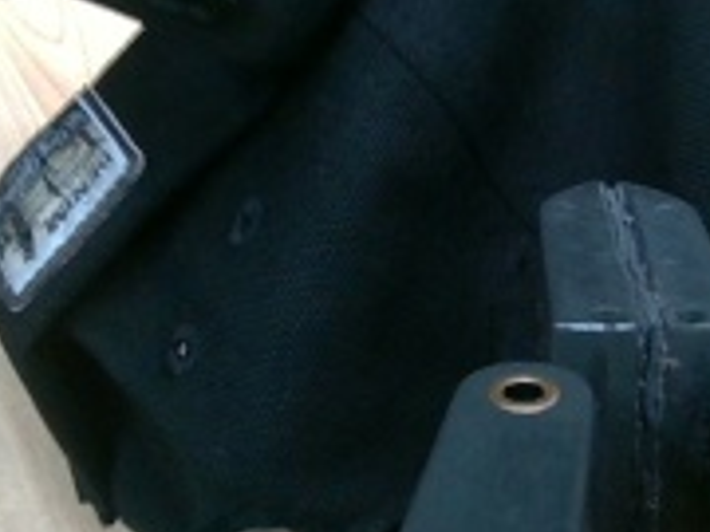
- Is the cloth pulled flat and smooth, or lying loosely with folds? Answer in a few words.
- Lying loosely with folds
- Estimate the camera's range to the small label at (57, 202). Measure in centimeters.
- About 16 cm
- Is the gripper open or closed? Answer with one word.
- Closed
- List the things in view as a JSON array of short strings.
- ["dark fabric garment", "light label with dark markings", "two small dark buttons", "pale wooden surface", "dark grey gripper jaws", "dark grey part with a brass-coloured ring around a hole"]
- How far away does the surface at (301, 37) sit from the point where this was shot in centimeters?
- About 12 cm
